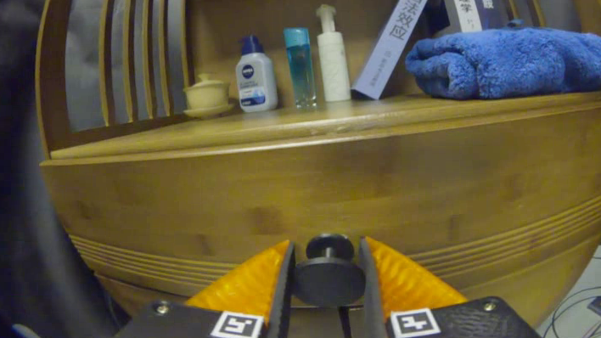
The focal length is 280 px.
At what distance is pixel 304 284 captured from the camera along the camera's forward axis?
124mm

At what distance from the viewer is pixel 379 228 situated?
6.53 inches

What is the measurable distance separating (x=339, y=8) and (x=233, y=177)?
466 mm

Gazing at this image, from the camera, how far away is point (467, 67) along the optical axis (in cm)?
15.6

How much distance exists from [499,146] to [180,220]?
22.0 cm

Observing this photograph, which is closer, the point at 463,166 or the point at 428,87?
the point at 463,166

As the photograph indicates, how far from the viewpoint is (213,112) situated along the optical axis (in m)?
0.445

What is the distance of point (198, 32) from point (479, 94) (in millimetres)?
553

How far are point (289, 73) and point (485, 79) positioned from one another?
410 mm

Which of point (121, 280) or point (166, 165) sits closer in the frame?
point (166, 165)

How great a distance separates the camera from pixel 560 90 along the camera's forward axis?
139 millimetres

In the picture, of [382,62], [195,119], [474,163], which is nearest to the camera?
[474,163]

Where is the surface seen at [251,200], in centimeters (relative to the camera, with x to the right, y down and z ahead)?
(-3.1, 2.4, 17.4)

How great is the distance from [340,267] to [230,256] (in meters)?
0.096

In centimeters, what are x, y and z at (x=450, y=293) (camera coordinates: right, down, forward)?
(5.4, 5.7, 8.5)

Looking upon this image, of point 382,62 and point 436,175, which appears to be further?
point 382,62

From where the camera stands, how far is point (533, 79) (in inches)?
5.44

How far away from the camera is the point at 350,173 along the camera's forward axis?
160 mm

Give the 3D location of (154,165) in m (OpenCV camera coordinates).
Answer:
(-0.102, 0.000, 0.176)

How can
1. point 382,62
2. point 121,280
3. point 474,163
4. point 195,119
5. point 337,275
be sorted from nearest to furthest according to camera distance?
point 337,275, point 474,163, point 121,280, point 382,62, point 195,119

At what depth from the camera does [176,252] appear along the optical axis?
7.65 inches

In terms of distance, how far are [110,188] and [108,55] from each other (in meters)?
0.232

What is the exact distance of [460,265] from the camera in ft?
0.532
